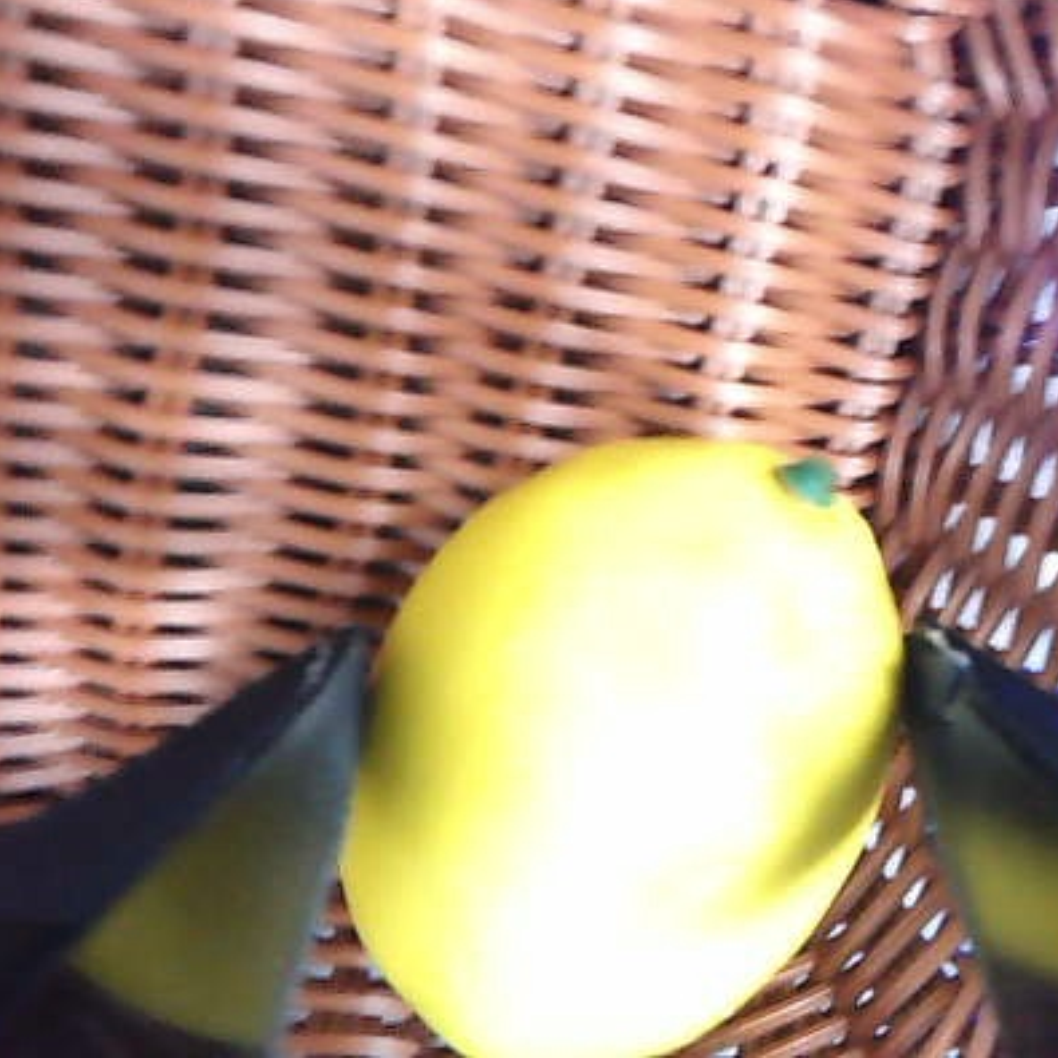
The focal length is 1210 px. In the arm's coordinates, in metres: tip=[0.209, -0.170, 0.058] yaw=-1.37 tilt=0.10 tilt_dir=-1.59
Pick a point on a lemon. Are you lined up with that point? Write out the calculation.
Lemon: at (620, 740)
Where the gripper would land: (646, 709)
Gap right in the picture ≈ -0.003 m
Gap up in the picture ≈ 0.004 m
Picture right, in the arm's axes = (cos(yaw), sin(yaw)) = (cos(-1.37), sin(-1.37)) = (0.199, -0.980)
Picture up, in the arm's axes = (-sin(yaw), cos(yaw)) = (0.980, 0.199)
Move = gap right · picture right + gap up · picture up = -0.003 · (0.199, -0.980) + 0.004 · (0.980, 0.199) = (0.003, 0.004) m
Target = tip + move = (0.209, -0.170) + (0.003, 0.004) = (0.212, -0.166) m
Length of the move = √(0.003² + 0.004²) = 0.005 m
Lined up (within 0.02 m)? 0.005 < 0.02, so yes
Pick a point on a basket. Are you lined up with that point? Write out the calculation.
Basket: at (164, 231)
Where the gripper would land: (646, 709)
Gap right in the picture ≈ -0.052 m
Gap up in the picture ≈ 0.042 m
Picture right, in the arm's axes = (cos(yaw), sin(yaw)) = (cos(-1.37), sin(-1.37)) = (0.199, -0.980)
Picture up, in the arm's axes = (-sin(yaw), cos(yaw)) = (0.980, 0.199)
Move = gap right · picture right + gap up · picture up = -0.052 · (0.199, -0.980) + 0.042 · (0.980, 0.199) = (0.031, 0.059) m
Target = tip + move = (0.209, -0.170) + (0.031, 0.059) = (0.240, -0.111) m
Length of the move = √(0.031² + 0.059²) = 0.067 m
Lined up (within 0.02 m)? 0.067 ≥ 0.02, so no
